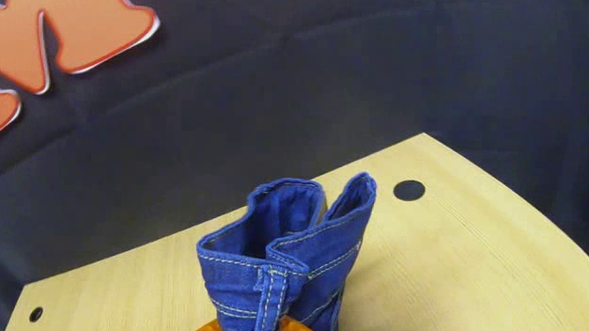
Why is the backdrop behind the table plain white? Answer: The backdrop is not plain white; it is dark, with orange shapes in one corner.
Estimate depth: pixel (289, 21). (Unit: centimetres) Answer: Looks like 37.4cm.
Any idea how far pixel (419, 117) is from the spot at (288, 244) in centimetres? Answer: They're about 52.8cm apart.
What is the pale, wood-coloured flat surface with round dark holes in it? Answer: It appears to be a tabletop.
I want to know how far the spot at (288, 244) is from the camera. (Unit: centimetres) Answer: I'd say 12.0cm.
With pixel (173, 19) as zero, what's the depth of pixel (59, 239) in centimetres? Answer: Roughly 14.4cm farther from the camera.
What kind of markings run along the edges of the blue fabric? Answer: Lines of pale stitching run along the edges of the blue fabric.
